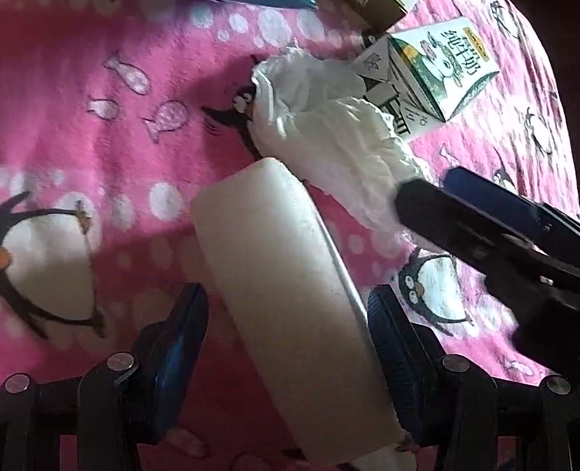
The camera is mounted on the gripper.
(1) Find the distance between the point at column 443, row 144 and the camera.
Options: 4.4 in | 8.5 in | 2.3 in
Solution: 8.5 in
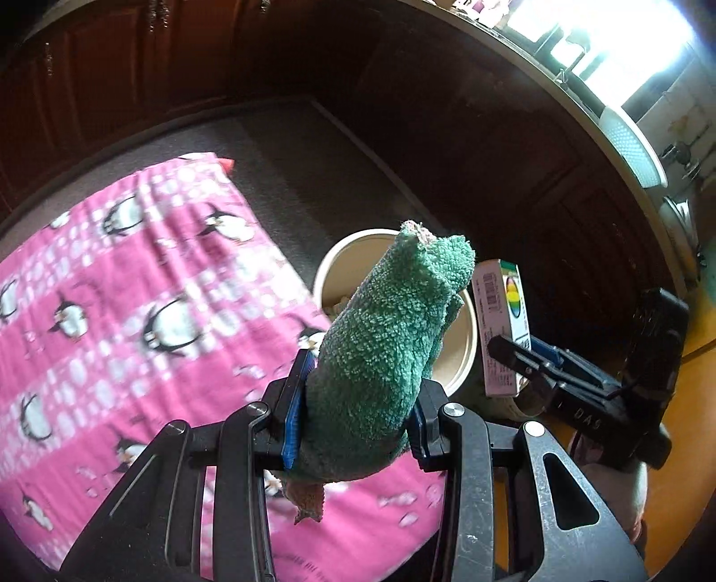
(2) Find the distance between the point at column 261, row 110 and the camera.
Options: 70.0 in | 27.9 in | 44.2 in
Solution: 44.2 in
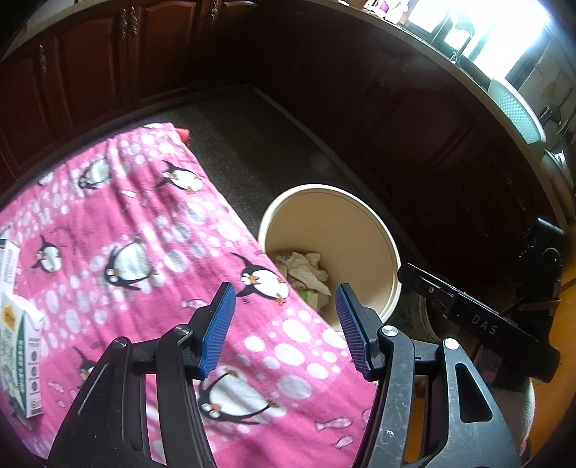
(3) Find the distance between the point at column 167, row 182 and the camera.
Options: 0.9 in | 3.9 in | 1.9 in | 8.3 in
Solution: 8.3 in
